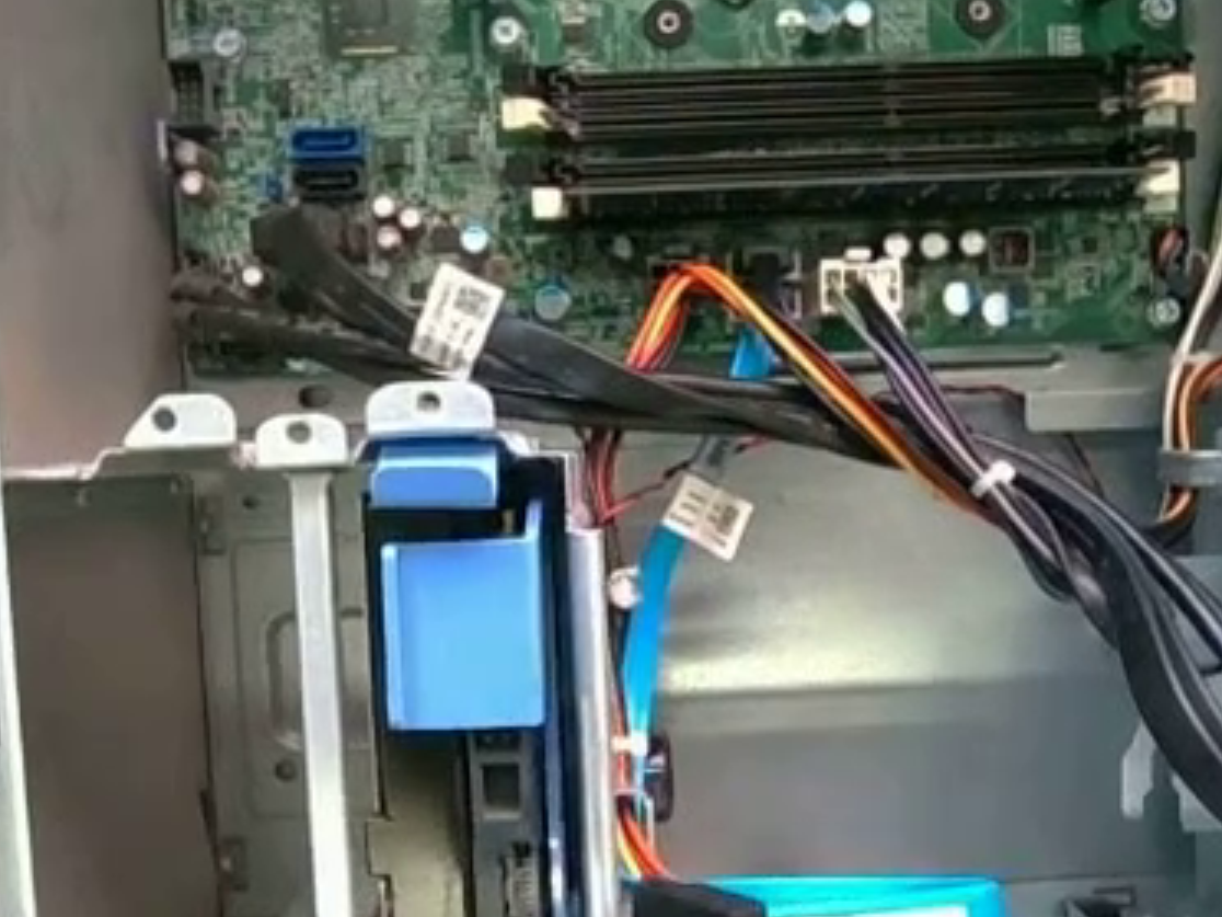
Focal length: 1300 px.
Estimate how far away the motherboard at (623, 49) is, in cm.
31.6
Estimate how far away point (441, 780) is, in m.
0.189
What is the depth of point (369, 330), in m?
0.263
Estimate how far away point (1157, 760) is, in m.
0.287
